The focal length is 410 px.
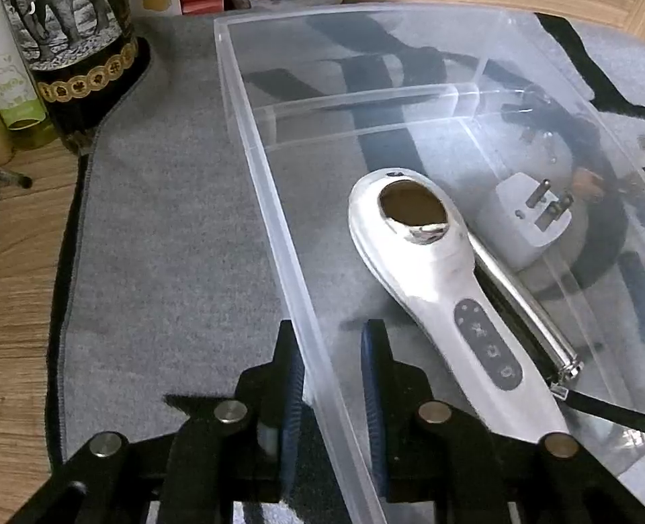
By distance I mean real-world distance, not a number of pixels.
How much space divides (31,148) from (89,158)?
87 millimetres

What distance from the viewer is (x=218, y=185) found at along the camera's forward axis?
206 millimetres

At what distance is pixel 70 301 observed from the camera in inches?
6.81

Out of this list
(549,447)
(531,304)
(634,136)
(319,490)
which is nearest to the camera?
(549,447)

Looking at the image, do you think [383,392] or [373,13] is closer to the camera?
[383,392]

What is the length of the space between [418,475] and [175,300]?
13.8 cm

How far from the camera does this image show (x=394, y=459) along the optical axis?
0.07 meters

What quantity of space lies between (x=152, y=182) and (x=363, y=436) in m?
0.16

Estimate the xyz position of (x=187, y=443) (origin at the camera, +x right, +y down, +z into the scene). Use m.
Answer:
(-0.025, 0.034, 0.069)

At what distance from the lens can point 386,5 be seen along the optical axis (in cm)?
16.9

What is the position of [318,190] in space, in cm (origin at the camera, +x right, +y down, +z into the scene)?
(-0.2, -3.6, 20.7)

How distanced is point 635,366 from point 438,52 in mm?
199

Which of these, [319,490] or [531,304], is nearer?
[319,490]

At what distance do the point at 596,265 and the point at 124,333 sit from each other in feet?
0.74

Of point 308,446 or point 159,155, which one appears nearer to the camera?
point 308,446

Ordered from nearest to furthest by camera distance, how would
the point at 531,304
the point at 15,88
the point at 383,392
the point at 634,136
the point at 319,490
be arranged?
the point at 383,392, the point at 319,490, the point at 531,304, the point at 15,88, the point at 634,136

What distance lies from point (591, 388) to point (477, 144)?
0.510 feet

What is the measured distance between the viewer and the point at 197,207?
20.0cm

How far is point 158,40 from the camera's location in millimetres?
223

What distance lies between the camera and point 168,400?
0.507ft

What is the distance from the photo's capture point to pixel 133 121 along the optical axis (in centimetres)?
20.7

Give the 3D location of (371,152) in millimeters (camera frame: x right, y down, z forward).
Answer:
(27, -60, 221)

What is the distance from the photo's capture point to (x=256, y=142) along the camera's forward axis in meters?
0.12
